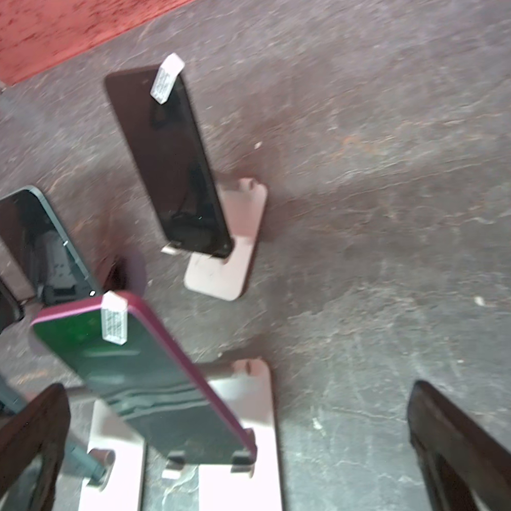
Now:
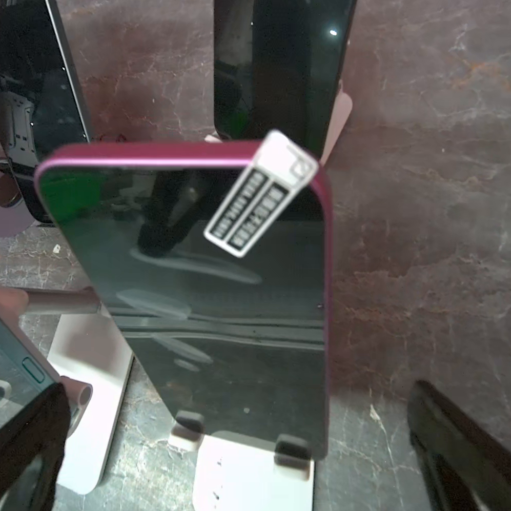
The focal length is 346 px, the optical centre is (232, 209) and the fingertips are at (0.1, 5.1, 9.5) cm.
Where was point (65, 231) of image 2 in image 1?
[57, 351]
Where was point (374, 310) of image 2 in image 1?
[306, 343]
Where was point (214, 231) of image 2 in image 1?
[110, 335]
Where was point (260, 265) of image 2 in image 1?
[138, 344]
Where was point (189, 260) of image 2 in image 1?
[109, 350]
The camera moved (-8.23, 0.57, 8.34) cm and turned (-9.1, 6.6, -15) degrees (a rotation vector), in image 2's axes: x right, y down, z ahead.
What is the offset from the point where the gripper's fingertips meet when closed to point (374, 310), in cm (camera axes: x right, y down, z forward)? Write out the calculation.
In image 1: (306, 343)
Lens distortion: small
Corrected for the turn = (306, 343) rotated by (9.1, -6.6, 15) degrees = (235, 291)
Shift in x = 235 − 374 = -139 px
Pixels from centre = 235 − 232 = 3 px
Depth = (focal length × move right − pixels from centre × move ahead) / shift = (346 × (-8.23) − 3 × 8.34) / (-139) = (-2847.58 − 25.02) / (-139) = -2872.6 / (-139) = 20.7 cm
Right of the camera ≈ 8.5 cm
Down from the camera ≈ 5.6 cm
From the fingertips = (right, down, depth) − fingertips = (8.5, 5.6, 20.7) − (0.1, 5.1, 9.5) = (8.4, 0.5, 11.2) cm
If I closed now, would that point be between the fingertips? no
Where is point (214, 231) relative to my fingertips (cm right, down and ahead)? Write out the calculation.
In image 1: (110, 335)
Lens distortion: small
Corrected for the turn = (110, 335) rotated by (9.1, -6.6, 15) degrees = (47, 240)
Shift in x = 47 − 214 = -167 px
Pixels from centre = 47 − 232 = -185 px
Depth = (focal length × move right − pixels from centre × move ahead) / shift = (346 × (-8.23) − (-185) × 8.34) / (-167) = (-2847.58 − (-1542.9)) / (-167) = -1304.68 / (-167) = 7.8 cm
Right of the camera = (x − centre x) × depth / focal length = (214 − 232) × 7.8 / 346 = -0.4 cm
Down from the camera = (y − centre y) × depth / focal length = (231 − 209) × 7.8 / 346 = 0.5 cm
From the fingertips = (right, down, depth) − fingertips = (-0.4, 0.5, 7.8) − (0.1, 5.1, 9.5) = (-0.5, -4.6, -1.7) cm
If I closed now, would that point be between the fingertips? no
